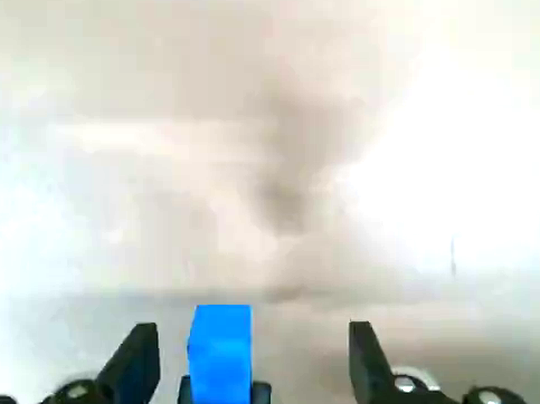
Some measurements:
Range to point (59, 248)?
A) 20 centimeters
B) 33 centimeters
A) 20 centimeters
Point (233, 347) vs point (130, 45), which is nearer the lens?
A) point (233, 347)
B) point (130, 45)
A) point (233, 347)
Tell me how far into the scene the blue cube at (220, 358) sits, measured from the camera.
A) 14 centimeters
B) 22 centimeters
A) 14 centimeters
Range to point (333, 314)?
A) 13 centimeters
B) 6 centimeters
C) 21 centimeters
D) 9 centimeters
C) 21 centimeters
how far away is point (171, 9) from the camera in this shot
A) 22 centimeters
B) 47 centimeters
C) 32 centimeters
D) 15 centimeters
D) 15 centimeters
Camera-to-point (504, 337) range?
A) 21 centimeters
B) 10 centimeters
A) 21 centimeters
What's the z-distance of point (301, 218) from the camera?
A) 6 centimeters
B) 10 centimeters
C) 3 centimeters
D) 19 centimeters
D) 19 centimeters
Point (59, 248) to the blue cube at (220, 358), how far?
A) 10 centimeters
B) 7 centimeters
A) 10 centimeters
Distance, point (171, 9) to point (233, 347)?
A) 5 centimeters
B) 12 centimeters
B) 12 centimeters
